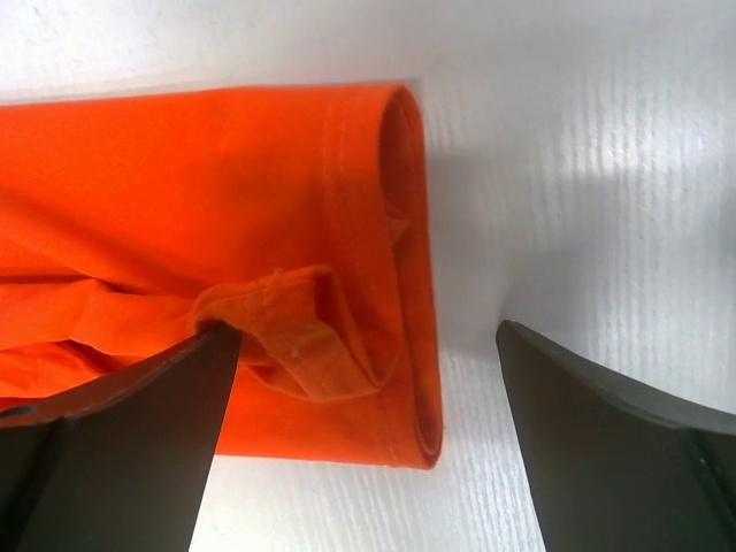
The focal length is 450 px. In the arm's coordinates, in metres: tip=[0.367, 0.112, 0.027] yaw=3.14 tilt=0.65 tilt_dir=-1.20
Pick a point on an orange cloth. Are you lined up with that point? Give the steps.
Orange cloth: pixel (261, 209)
Where the gripper would land if lowered vertically: (365, 335)
Error right in the picture ≈ -0.029 m
Error up in the picture ≈ 0.042 m
Picture right, in the arm's axes = (cos(yaw), sin(yaw)) = (cos(3.14), sin(3.14)) = (-1.000, 0.002)
Picture up, in the arm's axes = (-sin(yaw), cos(yaw)) = (-0.002, -1.000)
Move = error right * picture right + error up * picture up = -0.029 * (-1.000, 0.002) + 0.042 * (-0.002, -1.000) = (0.029, -0.042) m
New position = tip + move = (0.367, 0.112) + (0.029, -0.042) = (0.396, 0.070) m
Length of the move = sqrt(0.029^2 + (-0.042)^2) = 0.051 m
Lined up (within 0.02 m)? 0.051 >= 0.02, so no
